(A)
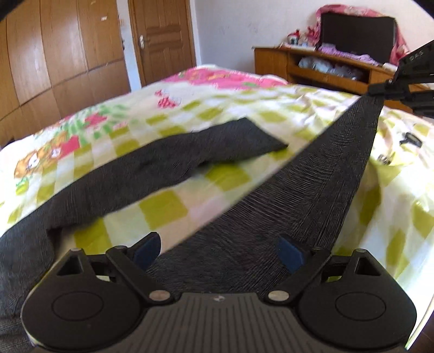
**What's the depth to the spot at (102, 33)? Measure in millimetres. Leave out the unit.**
1387

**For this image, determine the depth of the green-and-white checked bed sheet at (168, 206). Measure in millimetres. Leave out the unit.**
282

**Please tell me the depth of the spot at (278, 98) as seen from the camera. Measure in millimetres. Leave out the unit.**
623

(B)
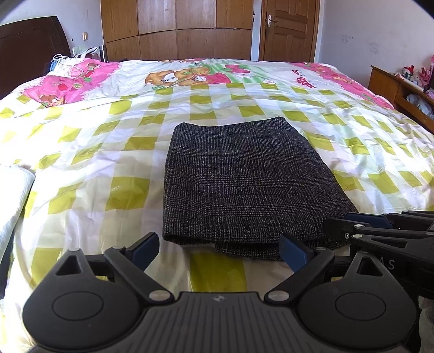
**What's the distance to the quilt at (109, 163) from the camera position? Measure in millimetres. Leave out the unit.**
277

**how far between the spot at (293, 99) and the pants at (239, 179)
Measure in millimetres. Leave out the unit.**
432

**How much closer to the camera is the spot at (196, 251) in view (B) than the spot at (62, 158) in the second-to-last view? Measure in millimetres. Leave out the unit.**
251

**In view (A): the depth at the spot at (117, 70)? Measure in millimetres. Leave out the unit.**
1735

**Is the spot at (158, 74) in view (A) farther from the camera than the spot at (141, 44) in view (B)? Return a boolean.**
true

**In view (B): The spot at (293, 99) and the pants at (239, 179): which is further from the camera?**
spot at (293, 99)

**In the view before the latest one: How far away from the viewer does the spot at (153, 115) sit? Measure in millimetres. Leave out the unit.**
576

